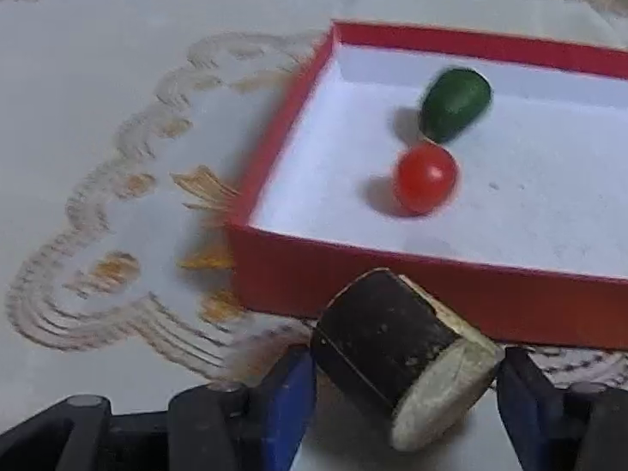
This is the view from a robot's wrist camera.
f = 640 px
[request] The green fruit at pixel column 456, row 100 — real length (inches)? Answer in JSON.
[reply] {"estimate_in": 1.6}
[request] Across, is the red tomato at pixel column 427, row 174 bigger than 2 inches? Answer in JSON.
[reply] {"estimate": false}
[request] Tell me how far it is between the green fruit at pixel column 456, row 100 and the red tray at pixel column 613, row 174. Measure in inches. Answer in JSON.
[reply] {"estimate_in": 3.2}
